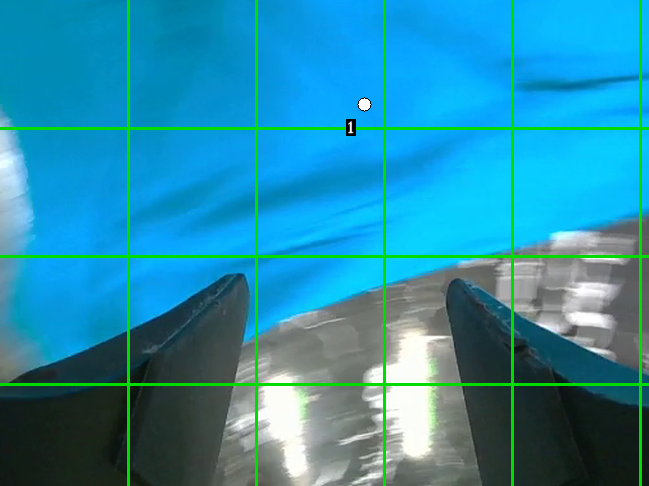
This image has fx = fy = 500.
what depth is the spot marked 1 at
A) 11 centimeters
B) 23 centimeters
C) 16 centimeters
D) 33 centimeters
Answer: B
